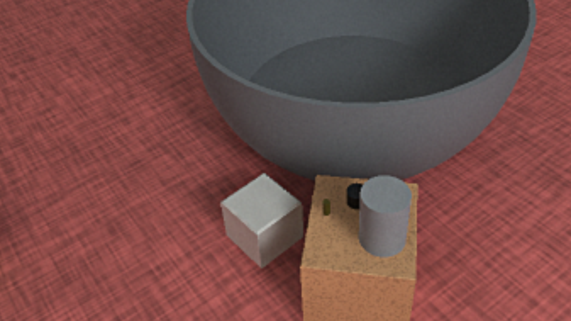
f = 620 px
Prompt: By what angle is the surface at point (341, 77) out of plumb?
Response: Around 90 deg

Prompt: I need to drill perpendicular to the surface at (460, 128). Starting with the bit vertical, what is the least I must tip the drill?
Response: Around 81 deg

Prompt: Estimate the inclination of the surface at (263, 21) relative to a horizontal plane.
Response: Around 68 deg

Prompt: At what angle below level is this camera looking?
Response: Around 45 deg

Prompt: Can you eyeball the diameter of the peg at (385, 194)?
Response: Around 25 mm

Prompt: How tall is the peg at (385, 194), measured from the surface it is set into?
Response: Around 34 mm

